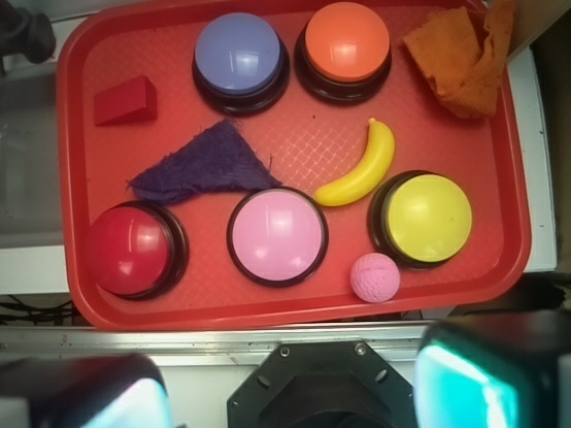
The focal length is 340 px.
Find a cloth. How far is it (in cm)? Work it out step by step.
Position in the image: (459, 48)
Edge pixels: (413, 58), (505, 58)
Apparent size = 505 - 413 = 92 px
Physical size: about 7.7 cm
Distance from the camera = focal length * physical size / apparent size = 340 * 7.7 / 92 = 28.5 cm
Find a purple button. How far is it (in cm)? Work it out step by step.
Position in the image: (236, 52)
Edge pixels: (195, 54), (279, 54)
Apparent size = 279 - 195 = 84 px
Physical size: about 6.9 cm
Distance from the camera = focal length * physical size / apparent size = 340 * 6.9 / 84 = 27.9 cm
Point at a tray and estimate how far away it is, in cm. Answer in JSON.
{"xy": [311, 139], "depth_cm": 30.2}
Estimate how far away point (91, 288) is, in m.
0.285
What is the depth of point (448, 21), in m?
0.286
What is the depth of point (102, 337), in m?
0.281
